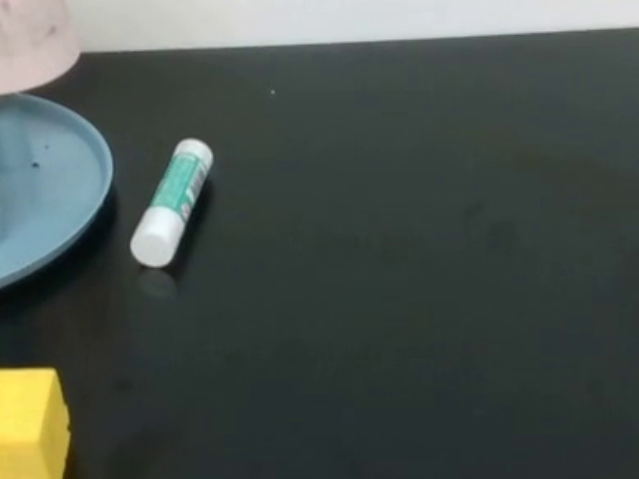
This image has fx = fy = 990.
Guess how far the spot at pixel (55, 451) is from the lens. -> The spot at pixel (55, 451) appears at a camera distance of 13.5in.
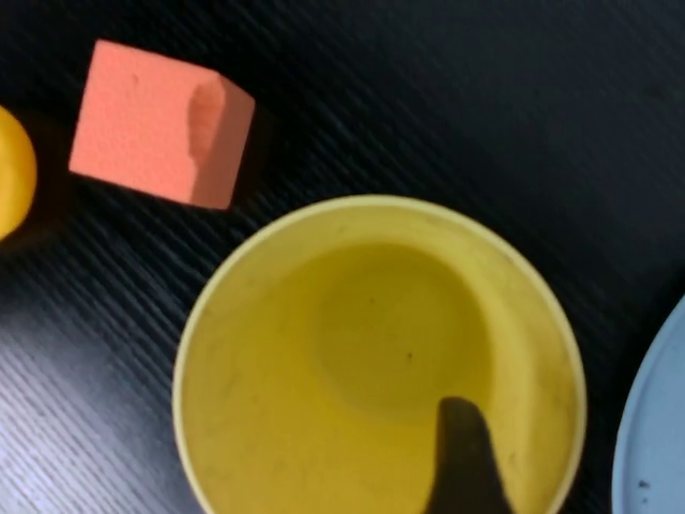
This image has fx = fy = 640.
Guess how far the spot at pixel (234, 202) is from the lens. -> The spot at pixel (234, 202) appears at a camera distance of 8.1in.
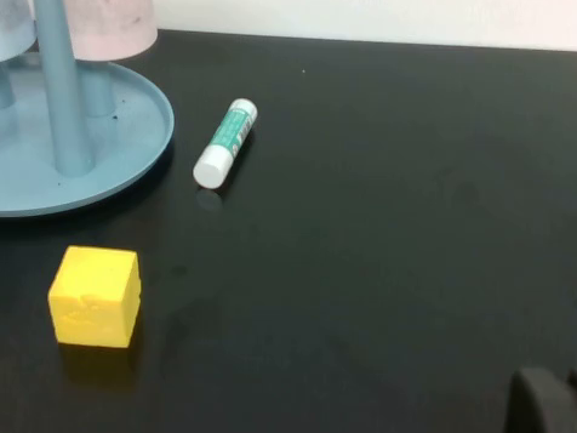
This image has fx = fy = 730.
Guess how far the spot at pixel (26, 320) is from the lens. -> The spot at pixel (26, 320) appears at a camera distance of 14.0in.
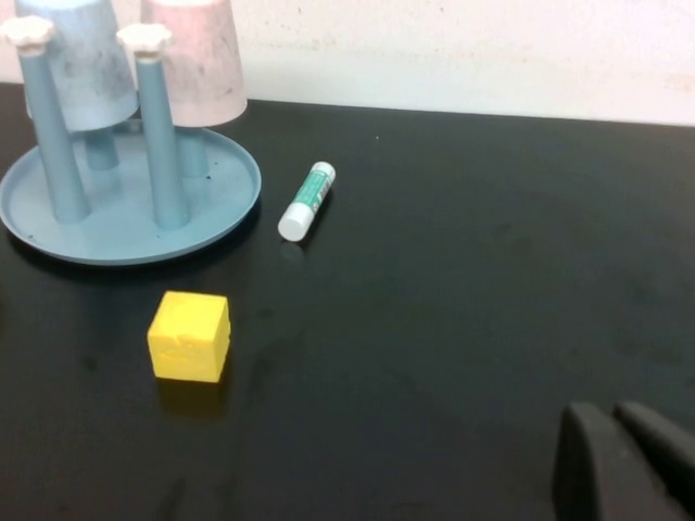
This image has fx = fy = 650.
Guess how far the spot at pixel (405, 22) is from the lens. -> The spot at pixel (405, 22) appears at a camera distance of 23.8in.
